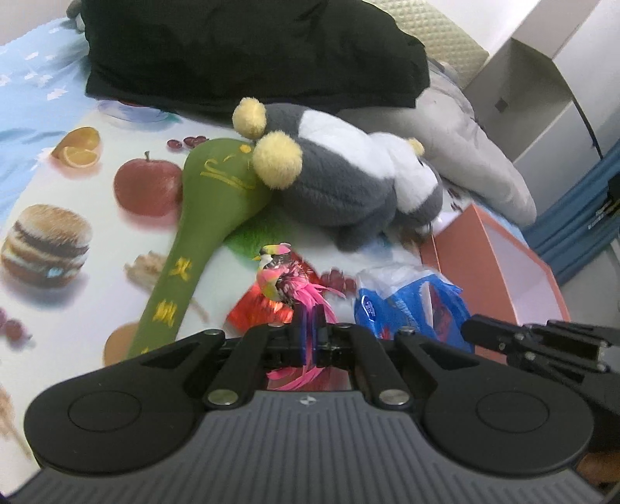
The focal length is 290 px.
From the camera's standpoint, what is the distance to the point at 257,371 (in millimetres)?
76

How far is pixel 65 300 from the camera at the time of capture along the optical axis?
0.167 metres

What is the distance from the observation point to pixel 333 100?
41.4cm

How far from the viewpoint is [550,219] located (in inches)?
71.14

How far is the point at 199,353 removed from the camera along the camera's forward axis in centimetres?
8.1

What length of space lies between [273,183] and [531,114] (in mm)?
2138

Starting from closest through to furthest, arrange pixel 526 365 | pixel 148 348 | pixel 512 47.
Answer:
pixel 526 365 < pixel 148 348 < pixel 512 47

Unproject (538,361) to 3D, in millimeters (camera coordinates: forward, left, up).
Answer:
(112, -125, -64)

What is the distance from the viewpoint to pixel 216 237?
9.59 inches

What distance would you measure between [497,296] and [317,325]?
0.268 m

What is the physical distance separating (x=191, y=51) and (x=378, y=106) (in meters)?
0.324

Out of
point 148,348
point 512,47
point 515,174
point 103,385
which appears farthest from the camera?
point 512,47

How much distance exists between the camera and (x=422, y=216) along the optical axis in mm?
382

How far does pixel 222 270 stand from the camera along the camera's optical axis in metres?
0.264

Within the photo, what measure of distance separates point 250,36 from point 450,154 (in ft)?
1.571

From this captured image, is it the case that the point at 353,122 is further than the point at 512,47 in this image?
No

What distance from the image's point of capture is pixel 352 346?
0.095 m

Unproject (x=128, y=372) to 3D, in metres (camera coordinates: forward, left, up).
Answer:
(0.062, 0.049, -0.035)

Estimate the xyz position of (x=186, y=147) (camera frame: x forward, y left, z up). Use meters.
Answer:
(0.327, 0.155, 0.123)

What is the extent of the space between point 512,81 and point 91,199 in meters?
2.405

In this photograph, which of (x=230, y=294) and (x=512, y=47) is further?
(x=512, y=47)

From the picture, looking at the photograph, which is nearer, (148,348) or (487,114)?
(148,348)

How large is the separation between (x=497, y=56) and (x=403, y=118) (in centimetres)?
175.6
